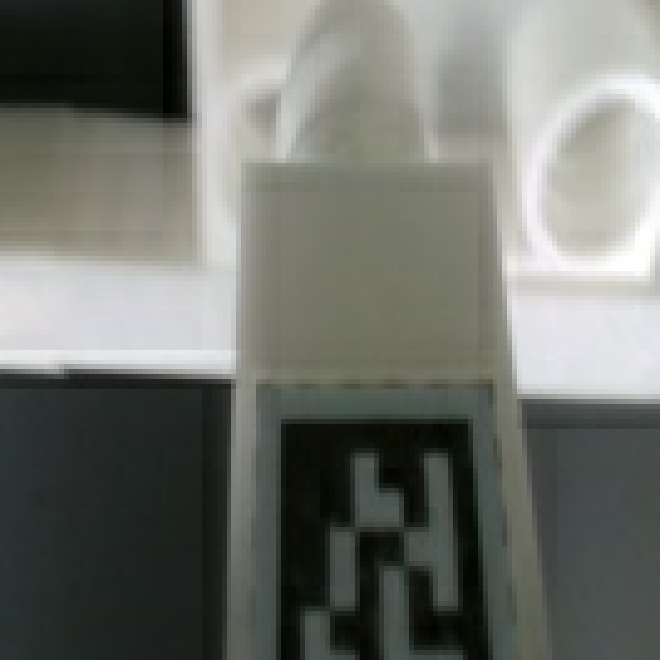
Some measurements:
The distance from the camera to pixel x=573, y=465 is 0.252 m.
Pixel x=445, y=135 sits 0.193 m from the camera.
Straight-line distance, pixel x=155, y=209 to pixel x=120, y=51: 0.023 m.
Between pixel x=578, y=81 and pixel x=105, y=145, the distance is 0.108 m.
